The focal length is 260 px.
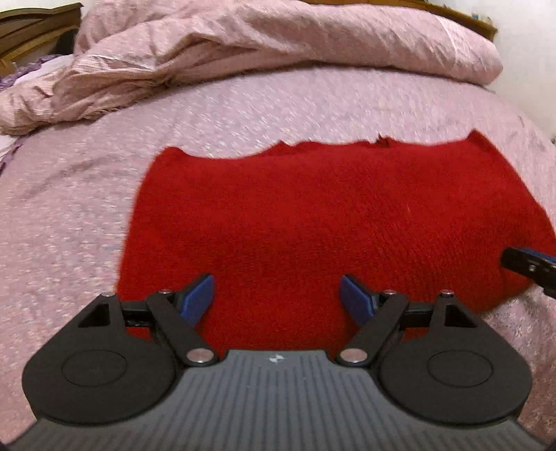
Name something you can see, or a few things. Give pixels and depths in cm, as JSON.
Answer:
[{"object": "red knitted garment", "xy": [312, 215], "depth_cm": 20.0}, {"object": "pink floral bedsheet", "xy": [70, 207], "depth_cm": 26.1}, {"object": "crumpled pink duvet", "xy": [278, 45], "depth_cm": 47.8}]

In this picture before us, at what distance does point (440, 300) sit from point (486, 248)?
4.87 inches

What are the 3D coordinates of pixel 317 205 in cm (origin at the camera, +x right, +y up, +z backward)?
(3.2, 1.0, -20.7)

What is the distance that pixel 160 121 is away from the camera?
39.6cm

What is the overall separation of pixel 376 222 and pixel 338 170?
0.067 m

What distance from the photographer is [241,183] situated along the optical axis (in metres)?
0.226

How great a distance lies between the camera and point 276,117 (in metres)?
0.380

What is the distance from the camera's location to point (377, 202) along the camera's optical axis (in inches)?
8.10

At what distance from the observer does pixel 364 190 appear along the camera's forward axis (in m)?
0.216

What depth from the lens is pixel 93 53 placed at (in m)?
0.406

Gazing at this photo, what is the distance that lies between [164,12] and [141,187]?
0.913 meters

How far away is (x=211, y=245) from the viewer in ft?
0.603

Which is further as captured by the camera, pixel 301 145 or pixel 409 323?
pixel 301 145

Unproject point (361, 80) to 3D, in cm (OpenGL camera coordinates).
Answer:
(18.2, 30.0, -49.1)

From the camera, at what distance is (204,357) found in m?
0.058

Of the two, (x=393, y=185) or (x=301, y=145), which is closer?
(x=393, y=185)

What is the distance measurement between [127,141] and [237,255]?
32.3cm

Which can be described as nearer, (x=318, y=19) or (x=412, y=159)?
(x=412, y=159)
